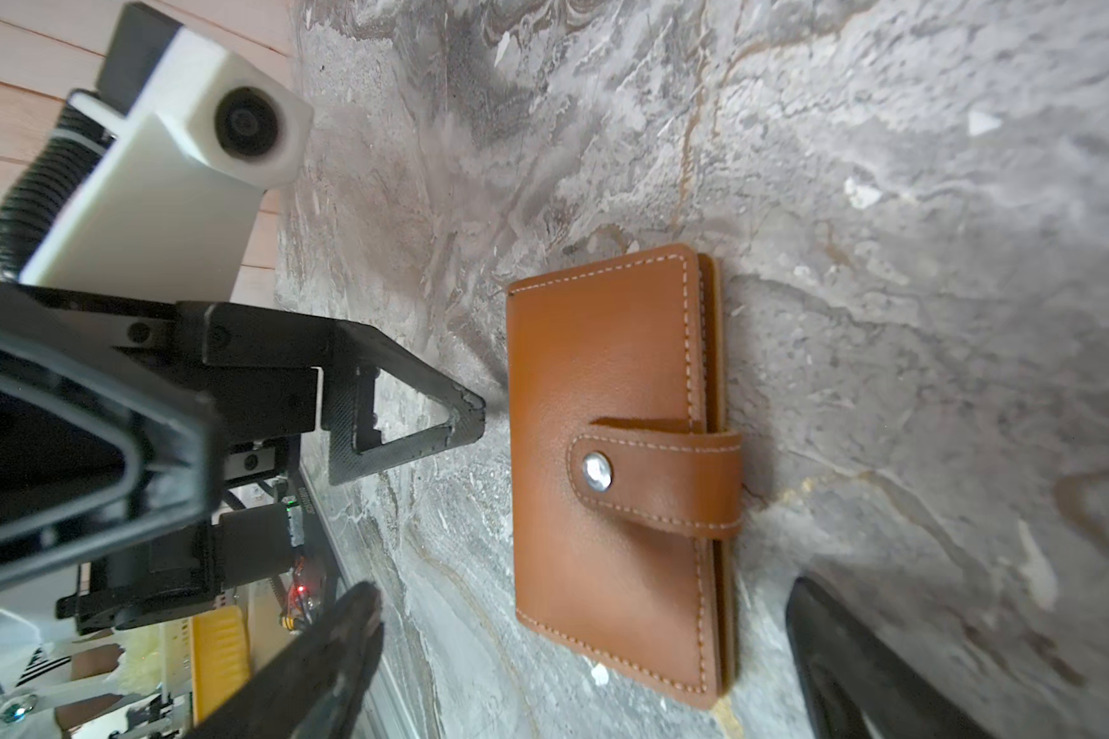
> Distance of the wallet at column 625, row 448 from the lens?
about 10 cm
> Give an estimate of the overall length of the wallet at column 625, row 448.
about 10 cm
